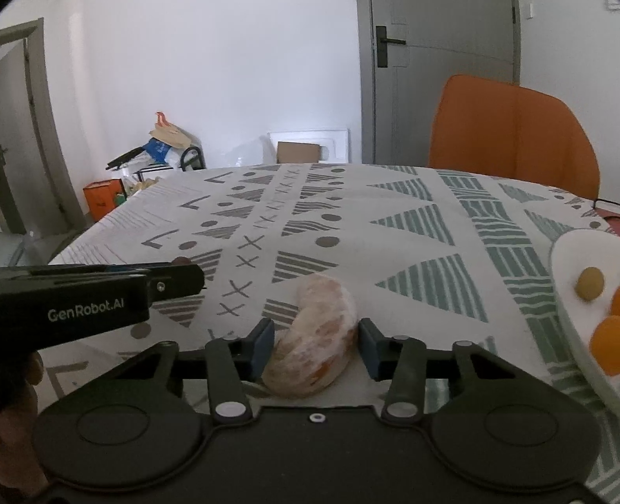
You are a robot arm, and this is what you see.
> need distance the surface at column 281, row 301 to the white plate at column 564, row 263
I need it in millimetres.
Roughly 210 mm.
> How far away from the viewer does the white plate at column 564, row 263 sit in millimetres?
Roughly 152 mm.
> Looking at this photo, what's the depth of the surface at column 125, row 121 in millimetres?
Roughly 1676 mm.
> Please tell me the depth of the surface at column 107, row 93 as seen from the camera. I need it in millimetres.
Roughly 1555 mm.
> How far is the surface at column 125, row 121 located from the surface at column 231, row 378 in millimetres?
Roughly 2318 mm.
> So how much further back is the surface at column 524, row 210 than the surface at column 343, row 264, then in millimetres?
Roughly 53 mm.
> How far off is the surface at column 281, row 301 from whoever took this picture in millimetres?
Roughly 195 mm.
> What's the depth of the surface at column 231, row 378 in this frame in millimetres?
Roughly 70 mm.
